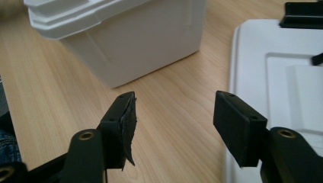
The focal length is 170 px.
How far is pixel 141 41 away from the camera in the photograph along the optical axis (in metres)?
0.19

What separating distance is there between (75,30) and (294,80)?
23.2 centimetres

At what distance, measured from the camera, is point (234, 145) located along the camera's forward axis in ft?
0.26

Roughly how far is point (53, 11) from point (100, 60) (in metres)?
0.07

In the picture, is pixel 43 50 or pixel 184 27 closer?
pixel 184 27

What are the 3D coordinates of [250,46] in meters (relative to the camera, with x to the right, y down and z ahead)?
(0.118, -0.059, 0.217)

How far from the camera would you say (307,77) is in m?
0.19

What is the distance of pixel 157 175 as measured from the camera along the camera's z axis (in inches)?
7.37

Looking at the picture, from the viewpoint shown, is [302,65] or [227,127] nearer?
[227,127]

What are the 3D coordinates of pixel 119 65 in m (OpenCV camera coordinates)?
(-0.052, -0.031, 0.205)

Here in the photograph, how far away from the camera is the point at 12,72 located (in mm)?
302

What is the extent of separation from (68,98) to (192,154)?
20.1 centimetres

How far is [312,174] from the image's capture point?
48 mm

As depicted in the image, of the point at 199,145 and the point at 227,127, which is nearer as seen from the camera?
the point at 227,127

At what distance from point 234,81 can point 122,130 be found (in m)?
0.17

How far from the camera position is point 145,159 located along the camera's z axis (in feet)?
0.65

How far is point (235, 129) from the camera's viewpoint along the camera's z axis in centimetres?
7.7
